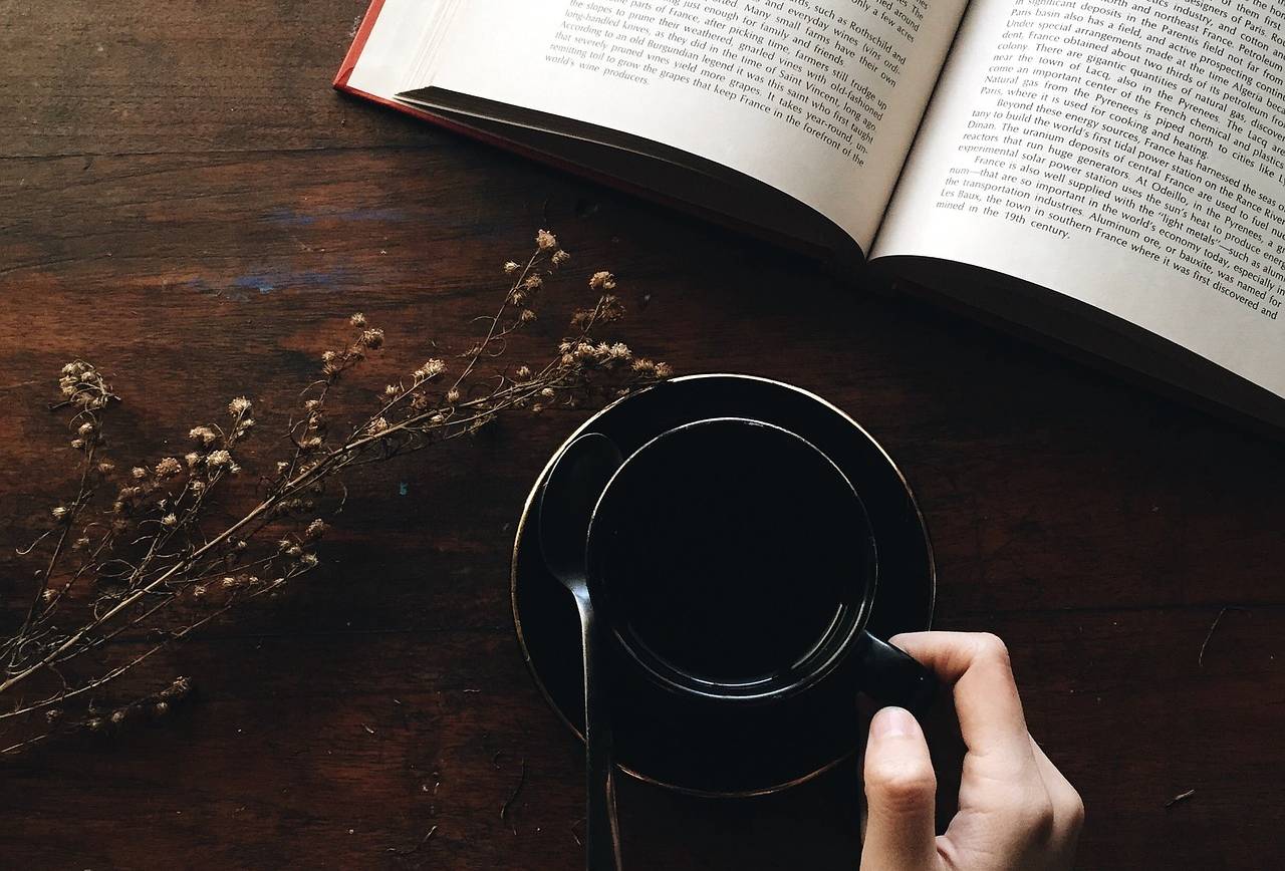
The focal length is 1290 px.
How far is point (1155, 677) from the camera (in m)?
0.49
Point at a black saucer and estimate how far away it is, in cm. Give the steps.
Location: (708, 726)
Endpoints: (647, 780), (824, 402)
Size in pixels = √((824 - 647)² + (780 - 402)²) = 417 px
True size ≈ 14.5 cm
Distance from the camera = focal length · true size / size in pixels = 1290 · 14.5 / 417 = 44.9 cm
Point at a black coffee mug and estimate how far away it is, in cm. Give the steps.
Location: (743, 567)
Endpoints: (614, 477), (928, 700)
Size in pixels = √((928 - 614)² + (700 - 477)²) = 385 px
True size ≈ 12.7 cm
Distance from the camera = focal length · true size / size in pixels = 1290 · 12.7 / 385 = 42.6 cm
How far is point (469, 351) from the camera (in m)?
0.49
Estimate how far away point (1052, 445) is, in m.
0.50
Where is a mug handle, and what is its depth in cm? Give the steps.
Location: (894, 676)
Endpoints: (857, 646), (931, 702)
Size in pixels = √((931 - 857)² + (702 - 646)²) = 93 px
True size ≈ 2.8 cm
Distance from the camera = focal length · true size / size in pixels = 1290 · 2.8 / 93 = 38.8 cm
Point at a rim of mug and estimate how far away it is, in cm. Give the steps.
Location: (811, 659)
Endpoints: (602, 490), (836, 664)
Size in pixels = √((836 - 602)² + (664 - 490)²) = 292 px
True size ≈ 9.2 cm
Distance from the camera = focal length · true size / size in pixels = 1290 · 9.2 / 292 = 40.6 cm
